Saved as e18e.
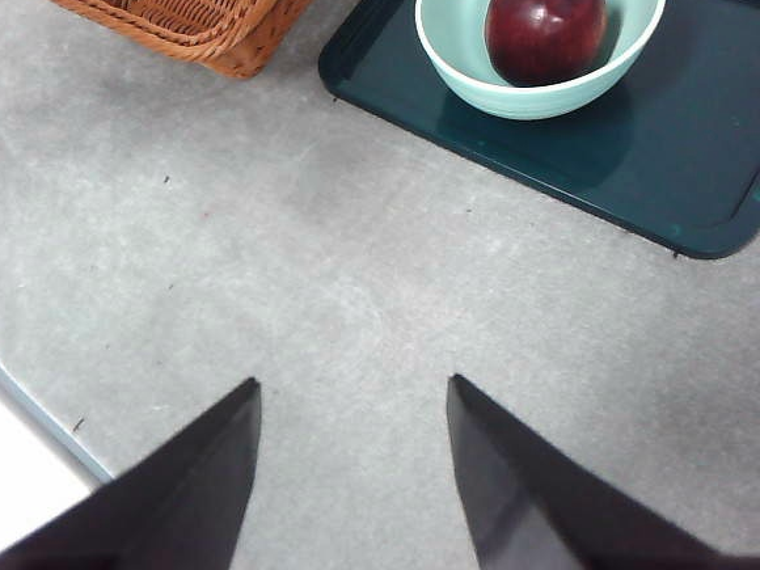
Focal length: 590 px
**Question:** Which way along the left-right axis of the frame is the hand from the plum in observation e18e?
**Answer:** Left

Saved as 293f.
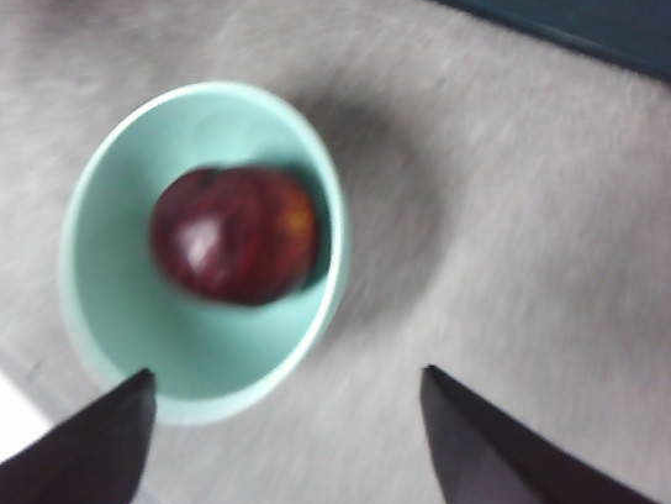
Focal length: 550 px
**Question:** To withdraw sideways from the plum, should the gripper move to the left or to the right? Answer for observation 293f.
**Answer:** Right

